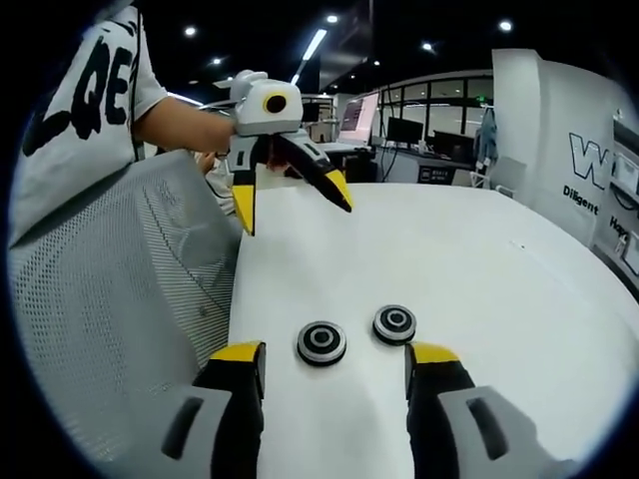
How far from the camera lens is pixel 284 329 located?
19.8cm

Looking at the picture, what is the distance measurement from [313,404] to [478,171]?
2320 mm

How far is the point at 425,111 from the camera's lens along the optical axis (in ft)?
9.06

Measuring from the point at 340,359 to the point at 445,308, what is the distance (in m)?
0.14

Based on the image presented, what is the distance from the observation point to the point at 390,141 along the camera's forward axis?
196.6 centimetres

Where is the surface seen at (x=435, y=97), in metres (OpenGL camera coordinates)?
(1.776, 2.462, -2.507)

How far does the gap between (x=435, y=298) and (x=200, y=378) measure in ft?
0.83

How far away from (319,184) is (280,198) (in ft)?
1.19

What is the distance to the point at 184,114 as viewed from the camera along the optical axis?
0.776 ft

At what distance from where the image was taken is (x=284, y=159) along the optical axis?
24.9 centimetres

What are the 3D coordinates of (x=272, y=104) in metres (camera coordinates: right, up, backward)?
(-0.060, 0.153, -0.185)

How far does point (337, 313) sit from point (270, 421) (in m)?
0.13

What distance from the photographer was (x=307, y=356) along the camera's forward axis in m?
0.16

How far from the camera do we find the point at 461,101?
2.14m

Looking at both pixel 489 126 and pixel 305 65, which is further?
pixel 305 65

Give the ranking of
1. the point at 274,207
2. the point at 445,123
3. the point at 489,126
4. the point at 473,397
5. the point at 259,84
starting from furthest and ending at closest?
the point at 445,123 > the point at 489,126 > the point at 274,207 > the point at 259,84 > the point at 473,397

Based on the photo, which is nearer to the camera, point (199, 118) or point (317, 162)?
point (317, 162)

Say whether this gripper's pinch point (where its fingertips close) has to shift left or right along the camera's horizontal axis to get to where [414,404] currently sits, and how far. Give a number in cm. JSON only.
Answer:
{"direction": "right", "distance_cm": 3.0}

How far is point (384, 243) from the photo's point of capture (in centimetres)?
35.0

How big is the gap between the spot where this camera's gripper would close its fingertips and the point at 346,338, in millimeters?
72

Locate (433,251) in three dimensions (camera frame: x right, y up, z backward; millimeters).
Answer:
(180, -9, -329)

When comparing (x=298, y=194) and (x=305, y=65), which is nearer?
(x=298, y=194)

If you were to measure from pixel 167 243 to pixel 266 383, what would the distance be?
179 millimetres

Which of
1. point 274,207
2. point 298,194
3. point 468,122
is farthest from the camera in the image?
point 468,122

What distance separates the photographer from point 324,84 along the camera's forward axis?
0.73m

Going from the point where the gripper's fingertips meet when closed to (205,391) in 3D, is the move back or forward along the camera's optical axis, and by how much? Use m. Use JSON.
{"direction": "back", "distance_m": 0.070}

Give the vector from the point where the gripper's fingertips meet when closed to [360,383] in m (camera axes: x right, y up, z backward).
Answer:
(0.024, -0.052, -0.024)
